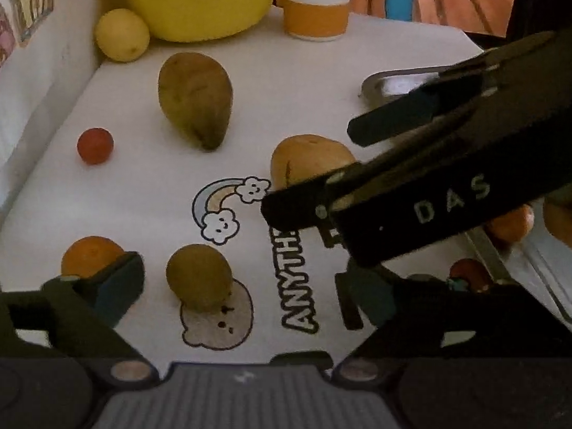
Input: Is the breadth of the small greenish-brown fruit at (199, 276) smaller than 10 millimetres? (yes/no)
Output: no
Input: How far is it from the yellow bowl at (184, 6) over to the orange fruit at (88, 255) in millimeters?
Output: 283 millimetres
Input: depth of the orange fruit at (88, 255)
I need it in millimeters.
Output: 154 millimetres
